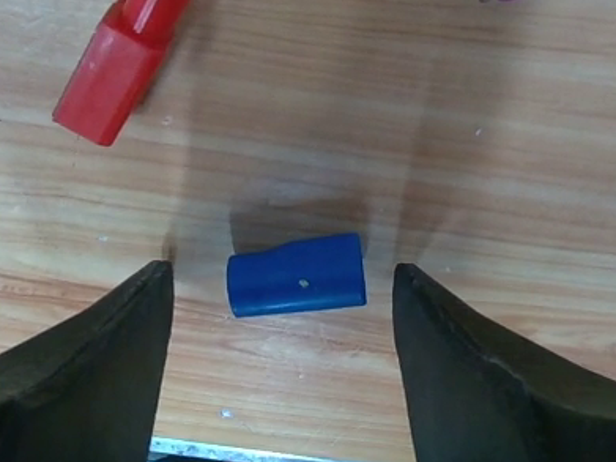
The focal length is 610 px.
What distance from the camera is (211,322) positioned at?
16.6 centimetres

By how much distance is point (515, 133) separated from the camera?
0.128m

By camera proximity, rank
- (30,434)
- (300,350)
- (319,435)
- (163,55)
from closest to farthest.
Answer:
(30,434) < (163,55) < (300,350) < (319,435)

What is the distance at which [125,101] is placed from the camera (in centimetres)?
10.9

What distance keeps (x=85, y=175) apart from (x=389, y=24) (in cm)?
7.3

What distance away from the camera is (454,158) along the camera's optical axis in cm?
13.2

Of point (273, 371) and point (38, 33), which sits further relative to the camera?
point (273, 371)

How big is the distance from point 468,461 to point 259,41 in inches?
3.13

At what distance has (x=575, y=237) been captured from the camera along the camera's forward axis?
0.147 m

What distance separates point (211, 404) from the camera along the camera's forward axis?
19.1 cm

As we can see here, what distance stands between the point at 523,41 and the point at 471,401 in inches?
2.67

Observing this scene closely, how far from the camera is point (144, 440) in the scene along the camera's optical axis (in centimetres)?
12.1

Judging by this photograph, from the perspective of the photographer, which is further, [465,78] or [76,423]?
[465,78]

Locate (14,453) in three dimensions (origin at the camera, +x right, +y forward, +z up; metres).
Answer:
(-0.031, 0.064, -0.023)

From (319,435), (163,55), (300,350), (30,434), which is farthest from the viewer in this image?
(319,435)

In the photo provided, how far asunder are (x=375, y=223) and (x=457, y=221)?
0.019 meters

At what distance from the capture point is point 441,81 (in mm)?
120

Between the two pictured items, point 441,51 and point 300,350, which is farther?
point 300,350

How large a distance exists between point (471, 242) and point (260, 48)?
0.069 metres

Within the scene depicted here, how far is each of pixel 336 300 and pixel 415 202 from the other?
1.11 inches

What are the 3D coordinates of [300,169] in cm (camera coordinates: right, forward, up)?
(-0.2, 13.4, 1.4)

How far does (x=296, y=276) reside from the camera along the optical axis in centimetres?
13.8

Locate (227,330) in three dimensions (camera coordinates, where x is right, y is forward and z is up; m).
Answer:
(-0.022, 0.168, -0.027)
